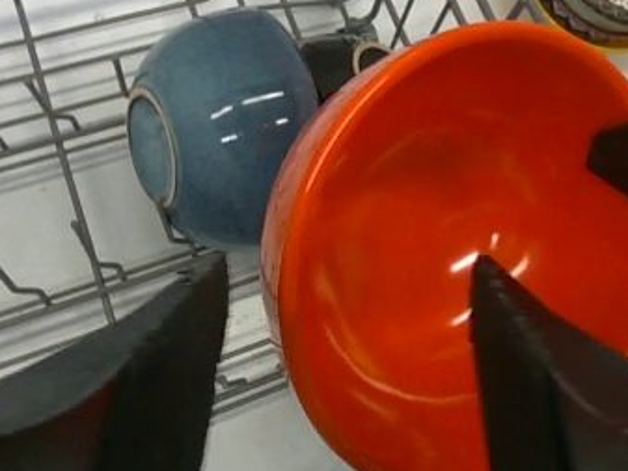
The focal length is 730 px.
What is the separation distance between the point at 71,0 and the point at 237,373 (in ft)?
0.926

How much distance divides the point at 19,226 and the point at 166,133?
0.552 ft

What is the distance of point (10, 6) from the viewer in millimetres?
508

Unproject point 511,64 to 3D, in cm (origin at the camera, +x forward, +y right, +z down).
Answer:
(16.8, 4.7, -4.1)

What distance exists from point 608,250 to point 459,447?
69 millimetres

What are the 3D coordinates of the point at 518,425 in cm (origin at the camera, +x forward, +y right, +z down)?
(10.4, 2.9, 2.7)

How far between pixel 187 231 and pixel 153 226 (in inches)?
3.89

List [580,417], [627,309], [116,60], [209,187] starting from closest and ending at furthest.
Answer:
[580,417] < [627,309] < [209,187] < [116,60]

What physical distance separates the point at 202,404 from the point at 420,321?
9.7 cm

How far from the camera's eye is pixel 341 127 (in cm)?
14.7

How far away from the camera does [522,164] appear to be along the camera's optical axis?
0.668 feet

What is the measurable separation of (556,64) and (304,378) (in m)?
0.093

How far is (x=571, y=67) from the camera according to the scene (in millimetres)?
166

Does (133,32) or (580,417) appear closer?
(580,417)

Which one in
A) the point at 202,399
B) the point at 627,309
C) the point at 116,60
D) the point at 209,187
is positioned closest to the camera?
the point at 202,399

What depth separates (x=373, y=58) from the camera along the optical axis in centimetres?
40.9

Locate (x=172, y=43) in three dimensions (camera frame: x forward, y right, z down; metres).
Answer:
(0.375, -0.072, -0.099)

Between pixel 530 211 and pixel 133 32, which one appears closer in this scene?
pixel 530 211

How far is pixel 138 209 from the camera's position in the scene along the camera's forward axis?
48.5 centimetres

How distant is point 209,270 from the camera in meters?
0.135

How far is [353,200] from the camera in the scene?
0.201 meters

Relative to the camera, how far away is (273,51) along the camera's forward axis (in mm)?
362

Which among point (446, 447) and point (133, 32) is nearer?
point (446, 447)
